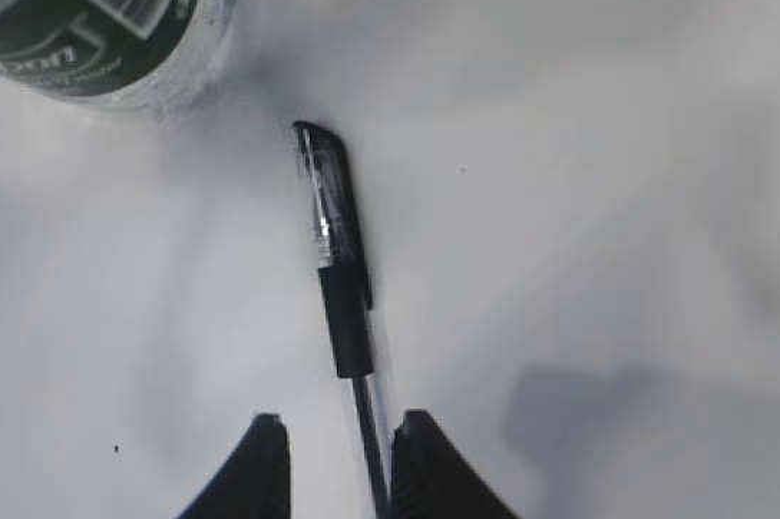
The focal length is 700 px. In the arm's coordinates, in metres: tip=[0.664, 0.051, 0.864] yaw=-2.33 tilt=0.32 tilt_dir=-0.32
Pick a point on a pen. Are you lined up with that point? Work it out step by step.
Pen: at (339, 277)
Spot straight below the gripper: (366, 349)
Error right in the picture ≈ -0.008 m
Error up in the picture ≈ 0.019 m
Picture right, in the arm's axes = (cos(yaw), sin(yaw)) = (cos(-2.33), sin(-2.33)) = (-0.688, -0.725)
Picture up, in the arm's axes = (-sin(yaw), cos(yaw)) = (0.725, -0.688)
Move = error right * picture right + error up * picture up = -0.008 * (-0.688, -0.725) + 0.019 * (0.725, -0.688) = (0.019, -0.007) m
Target = tip + move = (0.664, 0.051) + (0.019, -0.007) = (0.683, 0.044) m
Distance to move = sqrt(0.019^2 + (-0.007)^2) = 0.02025 m
Lined up (within 0.02 m)? 0.02025 >= 0.02, so no
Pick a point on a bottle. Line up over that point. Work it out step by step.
Bottle: at (69, 26)
Spot straight below the gripper: (366, 349)
Error right in the picture ≈ -0.052 m
Error up in the picture ≈ 0.071 m
Picture right, in the arm's axes = (cos(yaw), sin(yaw)) = (cos(-2.33), sin(-2.33)) = (-0.688, -0.725)
Picture up, in the arm's axes = (-sin(yaw), cos(yaw)) = (0.725, -0.688)
Move = error right * picture right + error up * picture up = -0.052 * (-0.688, -0.725) + 0.071 * (0.725, -0.688) = (0.087, -0.011) m
Target = tip + move = (0.664, 0.051) + (0.087, -0.011) = (0.751, 0.040) m
Distance to move = sqrt(0.087^2 + (-0.011)^2) = 0.088 m
Lined up before the move (within 0.02 m)? 0.088 >= 0.02, so no
